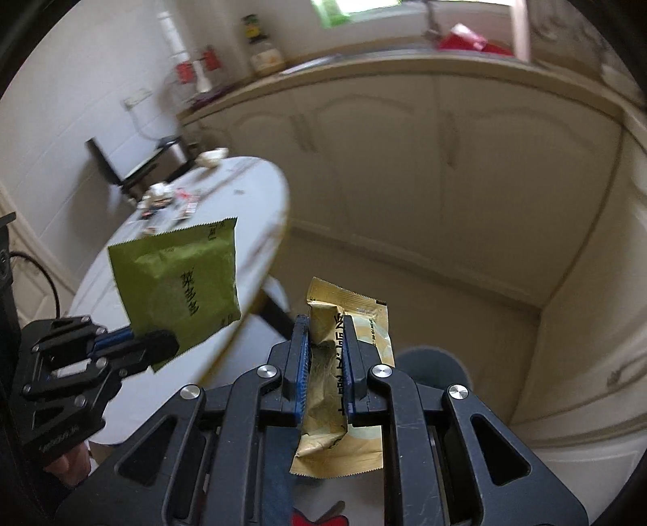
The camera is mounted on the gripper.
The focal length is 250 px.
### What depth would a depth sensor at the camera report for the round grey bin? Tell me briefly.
Roughly 56.5 cm.

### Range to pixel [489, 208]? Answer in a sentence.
I'd estimate 51.2 cm.

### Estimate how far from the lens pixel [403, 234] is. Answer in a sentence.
The depth is 80.9 cm.

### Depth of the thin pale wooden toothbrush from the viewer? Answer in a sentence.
I can't see the thin pale wooden toothbrush here.

